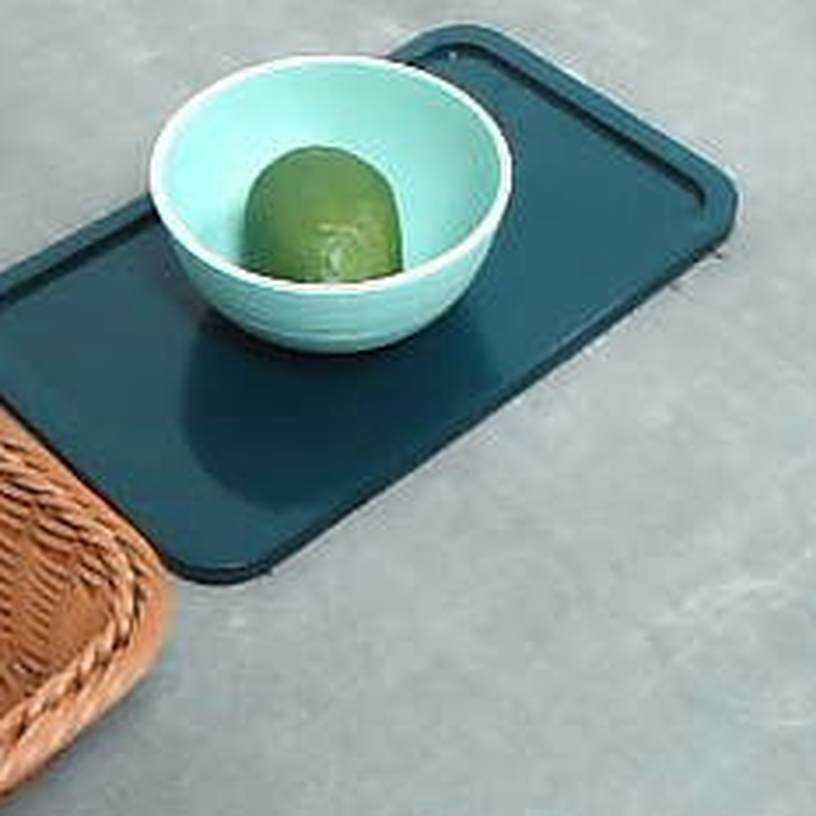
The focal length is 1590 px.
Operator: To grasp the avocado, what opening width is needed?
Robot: Roughly 5 centimetres.
